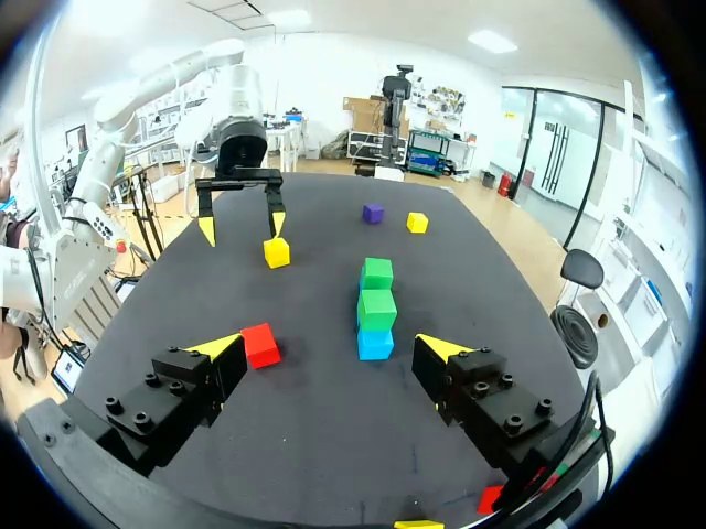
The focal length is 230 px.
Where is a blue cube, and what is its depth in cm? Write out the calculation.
Position in the image: (376, 346)
Endpoints: (357, 345), (393, 345)
Size in the image = 393 − 357 = 36 px
Physical size ≈ 3.4 cm
Depth = focal length × physical size ÷ size in the image = 230 × 3.4 ÷ 36 = 21.7 cm
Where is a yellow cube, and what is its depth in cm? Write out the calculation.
Position in the image: (276, 248)
Endpoints: (273, 238), (280, 265)
Size in the image = √((280 − 273)² + (265 − 238)²) = 28 px
Physical size ≈ 3.9 cm
Depth = focal length × physical size ÷ size in the image = 230 × 3.9 ÷ 28 = 32.0 cm
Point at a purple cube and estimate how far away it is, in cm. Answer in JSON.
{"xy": [373, 212], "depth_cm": 43.8}
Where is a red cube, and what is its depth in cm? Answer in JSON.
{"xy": [260, 346], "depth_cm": 19.2}
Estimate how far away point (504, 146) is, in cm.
337.5
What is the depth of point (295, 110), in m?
3.276
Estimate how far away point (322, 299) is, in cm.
28.7
